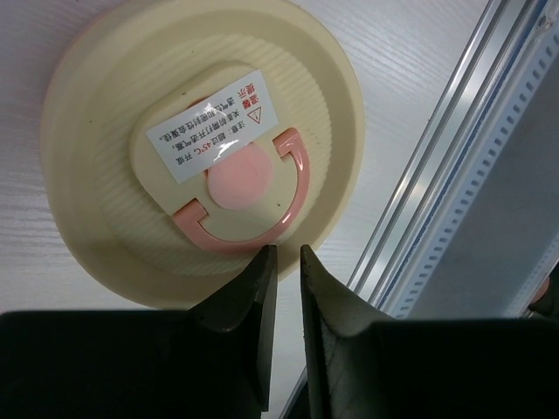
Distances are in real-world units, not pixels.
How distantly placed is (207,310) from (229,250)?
0.051 m

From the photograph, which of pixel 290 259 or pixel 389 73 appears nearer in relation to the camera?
pixel 290 259

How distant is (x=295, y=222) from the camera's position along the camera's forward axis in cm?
14.6

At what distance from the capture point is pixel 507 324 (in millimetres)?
33

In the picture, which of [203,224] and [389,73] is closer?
[203,224]

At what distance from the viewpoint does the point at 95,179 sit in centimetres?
9.8

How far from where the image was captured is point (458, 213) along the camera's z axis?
35.2cm

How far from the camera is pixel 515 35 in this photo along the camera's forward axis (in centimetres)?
27.4

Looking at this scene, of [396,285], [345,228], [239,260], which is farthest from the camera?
[396,285]

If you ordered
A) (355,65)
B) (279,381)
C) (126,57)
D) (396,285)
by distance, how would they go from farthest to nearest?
(396,285)
(279,381)
(355,65)
(126,57)

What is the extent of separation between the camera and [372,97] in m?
0.223

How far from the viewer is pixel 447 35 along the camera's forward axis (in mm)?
235

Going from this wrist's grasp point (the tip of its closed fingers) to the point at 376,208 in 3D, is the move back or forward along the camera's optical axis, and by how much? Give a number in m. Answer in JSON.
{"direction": "forward", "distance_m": 0.129}

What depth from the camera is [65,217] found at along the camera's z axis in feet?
0.312

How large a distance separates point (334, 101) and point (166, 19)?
64 mm

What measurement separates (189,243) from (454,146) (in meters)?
0.262

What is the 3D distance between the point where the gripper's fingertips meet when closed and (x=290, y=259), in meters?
0.004

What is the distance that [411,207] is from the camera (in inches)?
11.99

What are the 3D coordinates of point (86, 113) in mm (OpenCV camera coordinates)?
(-52, -25, 88)

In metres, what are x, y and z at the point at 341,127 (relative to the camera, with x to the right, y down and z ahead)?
(0.023, -0.033, 0.134)

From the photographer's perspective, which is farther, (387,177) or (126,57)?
(387,177)

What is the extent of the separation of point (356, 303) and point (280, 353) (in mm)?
237

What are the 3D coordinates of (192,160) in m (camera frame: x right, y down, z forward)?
(-0.028, -0.015, 0.104)

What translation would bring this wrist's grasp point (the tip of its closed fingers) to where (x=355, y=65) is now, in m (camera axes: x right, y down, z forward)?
(0.042, -0.106, 0.055)

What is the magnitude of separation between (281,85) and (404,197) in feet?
0.684

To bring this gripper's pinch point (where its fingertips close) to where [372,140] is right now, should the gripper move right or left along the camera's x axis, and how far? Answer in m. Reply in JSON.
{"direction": "right", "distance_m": 0.062}

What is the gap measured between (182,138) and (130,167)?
0.059 ft
